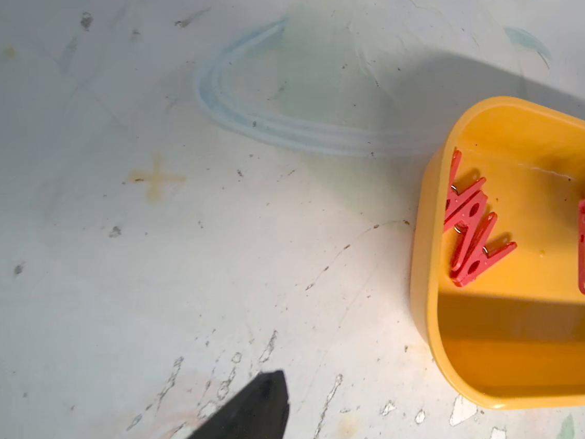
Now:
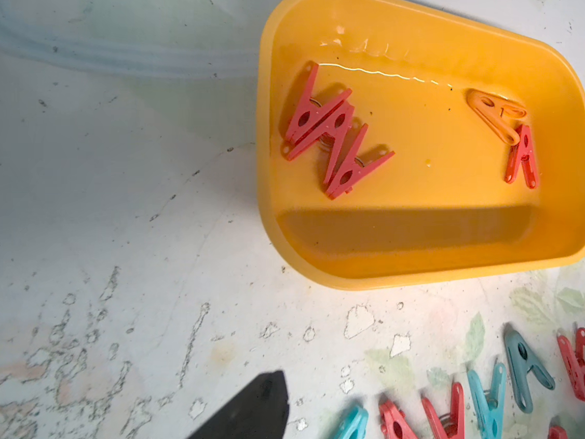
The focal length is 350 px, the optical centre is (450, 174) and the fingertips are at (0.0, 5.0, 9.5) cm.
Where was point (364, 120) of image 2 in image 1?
[493, 209]
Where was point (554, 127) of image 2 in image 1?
out of view
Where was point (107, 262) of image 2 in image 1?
[269, 325]
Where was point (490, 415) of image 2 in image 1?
out of view
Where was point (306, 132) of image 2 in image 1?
[446, 218]
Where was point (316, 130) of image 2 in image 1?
[454, 217]
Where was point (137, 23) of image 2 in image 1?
[318, 102]
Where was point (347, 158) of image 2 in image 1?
[476, 248]
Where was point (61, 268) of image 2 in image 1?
[234, 327]
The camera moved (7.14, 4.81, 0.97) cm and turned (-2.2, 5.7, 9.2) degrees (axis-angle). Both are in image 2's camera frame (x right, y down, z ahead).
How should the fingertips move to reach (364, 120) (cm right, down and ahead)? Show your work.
In image 1: (493, 209)
Lens distortion: small
Corrected for the turn = (493, 209) rotated by (2.2, -5.7, -9.2) degrees = (462, 191)
Disparity in x = 462 - 364 = 98 px
Pixels from centre = 462 - 450 = 12 px
Depth = (focal length · move right - pixels from centre · move ahead) / disparity = (350 · 7.14 - 12 · 0.97) / 98 = (2499 - 11.64) / 98 = 2487.36 / 98 = 25.4 cm
Right of the camera ≈ -6.2 cm
Down from the camera ≈ -3.6 cm
From the fingertips = (right, down, depth) - fingertips = (-6.2, -3.6, 25.4) - (0.0, 5.0, 9.5) = (-6.2, -8.6, 15.9) cm
Between the fingers? no
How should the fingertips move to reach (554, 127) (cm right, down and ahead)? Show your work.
In image 1: out of view, so can't triangulate
Estimated depth ≈ 31.7 cm
Right of the camera ≈ 9.5 cm
Down from the camera ≈ -4.0 cm
From the fingertips = (right, down, depth) - fingertips = (9.5, -4.0, 31.7) - (0.0, 5.0, 9.5) = (9.5, -9.0, 22.2) cm
Between the fingers? no
